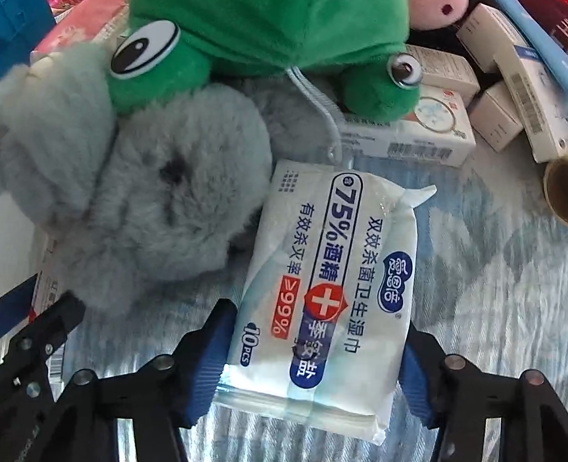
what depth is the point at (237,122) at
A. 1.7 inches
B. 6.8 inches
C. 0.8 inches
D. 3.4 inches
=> D
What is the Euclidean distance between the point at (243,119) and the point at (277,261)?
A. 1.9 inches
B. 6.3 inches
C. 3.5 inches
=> A
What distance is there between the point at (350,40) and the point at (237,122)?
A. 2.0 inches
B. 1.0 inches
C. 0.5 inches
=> A
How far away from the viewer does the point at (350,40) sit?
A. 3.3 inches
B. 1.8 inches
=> A
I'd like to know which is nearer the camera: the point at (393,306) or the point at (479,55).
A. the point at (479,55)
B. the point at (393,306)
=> B
